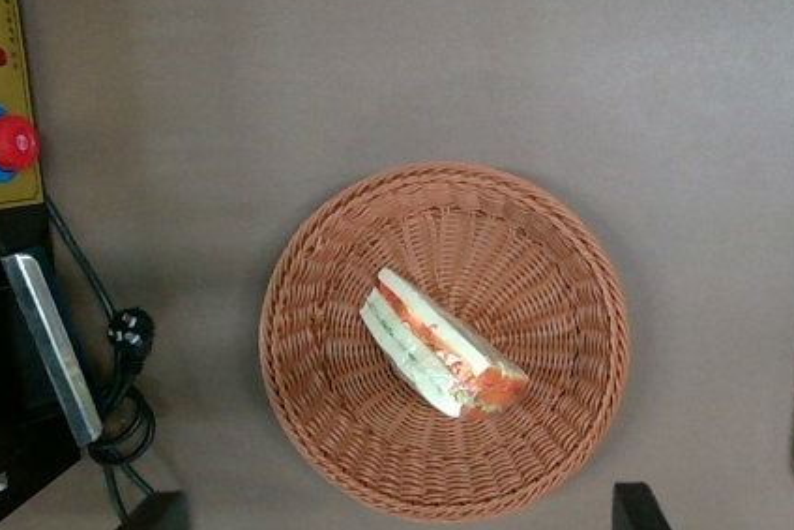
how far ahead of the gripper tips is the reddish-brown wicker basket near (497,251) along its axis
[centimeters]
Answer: 44 cm.
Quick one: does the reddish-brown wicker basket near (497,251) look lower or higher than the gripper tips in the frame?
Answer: Higher.
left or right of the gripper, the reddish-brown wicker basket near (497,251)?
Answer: Right.
